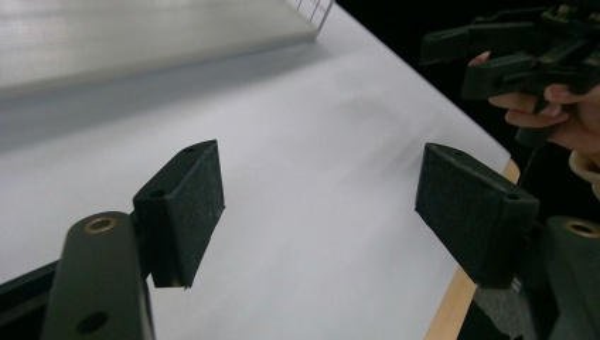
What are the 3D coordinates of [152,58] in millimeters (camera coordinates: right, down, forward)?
(-125, -94, 259)

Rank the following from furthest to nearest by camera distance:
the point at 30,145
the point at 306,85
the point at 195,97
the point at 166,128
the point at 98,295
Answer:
the point at 306,85 > the point at 195,97 > the point at 166,128 > the point at 30,145 > the point at 98,295

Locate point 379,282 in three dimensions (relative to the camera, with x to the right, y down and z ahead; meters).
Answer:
(0.060, 0.084, 0.230)

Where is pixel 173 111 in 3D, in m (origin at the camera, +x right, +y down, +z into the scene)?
(-0.103, -0.048, 0.248)

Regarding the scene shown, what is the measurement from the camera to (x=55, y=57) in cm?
22.0

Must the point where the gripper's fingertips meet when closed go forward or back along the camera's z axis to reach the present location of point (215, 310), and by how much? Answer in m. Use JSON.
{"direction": "forward", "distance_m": 0.067}

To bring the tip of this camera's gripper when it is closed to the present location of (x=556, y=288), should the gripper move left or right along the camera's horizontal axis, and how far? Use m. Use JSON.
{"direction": "right", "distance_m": 0.045}

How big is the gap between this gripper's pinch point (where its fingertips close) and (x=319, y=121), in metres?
0.213

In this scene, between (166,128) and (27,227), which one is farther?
(166,128)

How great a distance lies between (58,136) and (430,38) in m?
0.281

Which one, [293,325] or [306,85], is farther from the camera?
[306,85]

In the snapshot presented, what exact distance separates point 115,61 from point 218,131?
0.313ft

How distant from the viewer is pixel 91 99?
0.223m

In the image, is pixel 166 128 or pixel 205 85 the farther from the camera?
pixel 205 85

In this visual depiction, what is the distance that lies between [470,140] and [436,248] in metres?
0.220

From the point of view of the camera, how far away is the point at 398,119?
1.251 feet

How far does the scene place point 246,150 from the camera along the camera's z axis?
255 mm

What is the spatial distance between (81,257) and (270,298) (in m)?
0.147

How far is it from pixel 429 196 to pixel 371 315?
14.2 cm

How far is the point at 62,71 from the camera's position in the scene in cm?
21.6

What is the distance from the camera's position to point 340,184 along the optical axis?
0.899ft

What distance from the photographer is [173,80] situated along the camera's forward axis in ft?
0.878

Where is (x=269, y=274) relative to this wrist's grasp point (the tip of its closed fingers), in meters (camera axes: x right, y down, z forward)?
(-0.025, 0.072, 0.092)

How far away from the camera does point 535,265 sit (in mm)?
69

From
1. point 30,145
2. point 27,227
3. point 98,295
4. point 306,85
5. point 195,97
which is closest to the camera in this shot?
point 98,295

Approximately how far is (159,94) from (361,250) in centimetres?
20.7

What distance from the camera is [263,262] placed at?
0.203 meters
